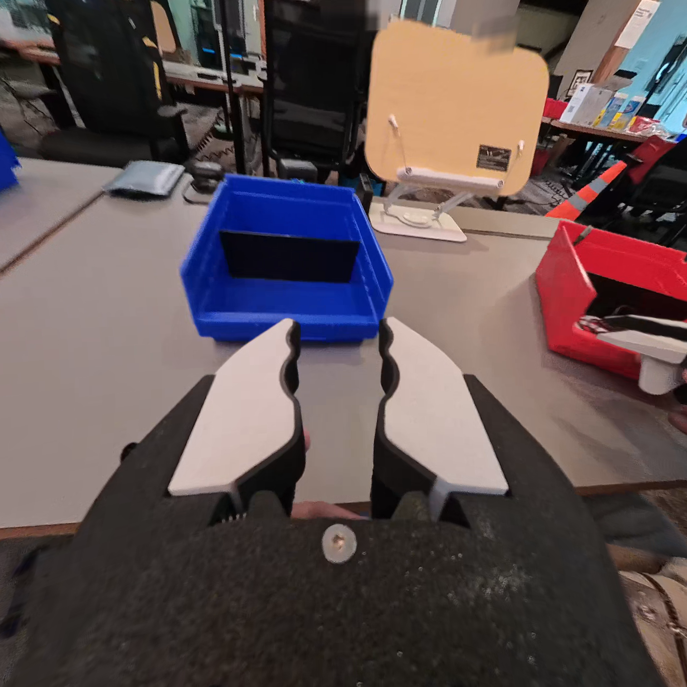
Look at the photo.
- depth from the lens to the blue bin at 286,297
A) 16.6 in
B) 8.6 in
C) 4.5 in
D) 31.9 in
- A
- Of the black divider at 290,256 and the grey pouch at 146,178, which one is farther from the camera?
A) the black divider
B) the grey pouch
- B
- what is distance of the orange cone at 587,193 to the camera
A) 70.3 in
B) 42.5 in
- A
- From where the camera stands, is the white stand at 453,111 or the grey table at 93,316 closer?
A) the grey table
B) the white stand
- A
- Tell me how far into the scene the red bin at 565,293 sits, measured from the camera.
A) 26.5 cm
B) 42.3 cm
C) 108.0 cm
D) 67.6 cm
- B
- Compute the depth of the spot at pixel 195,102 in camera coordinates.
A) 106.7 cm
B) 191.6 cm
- B
